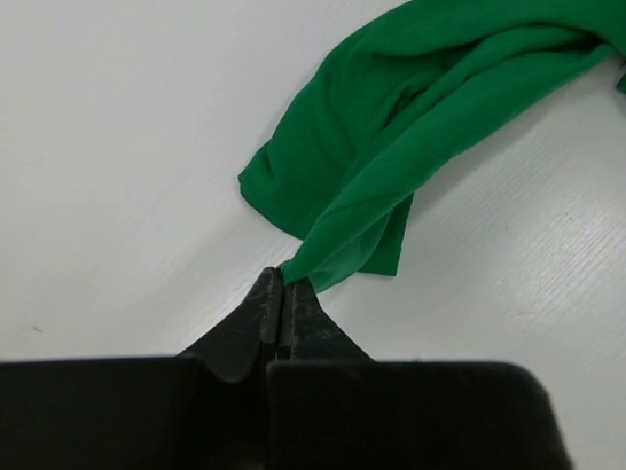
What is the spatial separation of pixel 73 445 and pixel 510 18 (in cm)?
28.3

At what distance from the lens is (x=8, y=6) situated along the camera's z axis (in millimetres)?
337

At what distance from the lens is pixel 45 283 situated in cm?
32.1

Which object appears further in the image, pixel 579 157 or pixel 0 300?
pixel 0 300

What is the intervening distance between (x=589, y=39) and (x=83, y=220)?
13.90 inches

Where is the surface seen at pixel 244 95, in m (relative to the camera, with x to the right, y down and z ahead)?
(-0.049, -0.099, 0.315)

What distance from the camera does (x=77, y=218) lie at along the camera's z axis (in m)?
0.32

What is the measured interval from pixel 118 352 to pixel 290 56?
24.1 cm

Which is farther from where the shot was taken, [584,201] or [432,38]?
[584,201]

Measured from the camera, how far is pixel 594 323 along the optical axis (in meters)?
0.29

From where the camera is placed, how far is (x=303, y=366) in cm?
3.4

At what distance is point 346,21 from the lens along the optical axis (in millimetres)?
311

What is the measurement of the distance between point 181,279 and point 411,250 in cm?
15.9

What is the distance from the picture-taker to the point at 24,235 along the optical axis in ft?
1.07

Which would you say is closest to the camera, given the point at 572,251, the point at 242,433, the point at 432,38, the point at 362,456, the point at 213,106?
the point at 362,456

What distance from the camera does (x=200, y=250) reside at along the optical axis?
1.025 ft

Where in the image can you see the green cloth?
(430, 95)

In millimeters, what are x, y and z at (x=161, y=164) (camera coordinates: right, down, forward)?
(-109, -51, 318)
